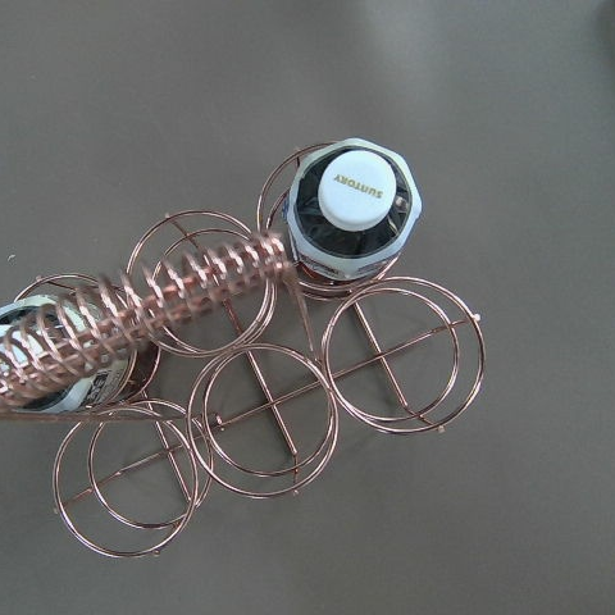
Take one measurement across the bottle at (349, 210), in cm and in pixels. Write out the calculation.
Real span ≈ 5.8 cm
Edges: (290, 186), (407, 235)
Span in pixels = √((407 − 290)² + (235 − 186)²) = 127 px
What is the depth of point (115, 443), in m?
0.464
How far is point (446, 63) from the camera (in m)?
0.453
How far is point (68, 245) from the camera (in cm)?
48.0
